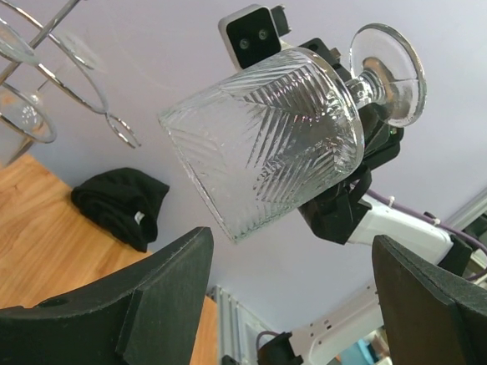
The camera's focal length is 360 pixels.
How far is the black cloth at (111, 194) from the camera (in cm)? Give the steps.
Physical size ~ 14.1 cm
Endpoints: (88, 180), (156, 220)
Size in pixels = sqrt((156 - 88)**2 + (220 - 180)**2) = 79 px
Distance = focal length * physical size / size in pixels = 360 * 14.1 / 79 = 64.3 cm
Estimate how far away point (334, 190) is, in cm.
37.7
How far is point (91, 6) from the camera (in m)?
0.620
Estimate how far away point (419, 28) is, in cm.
73.6
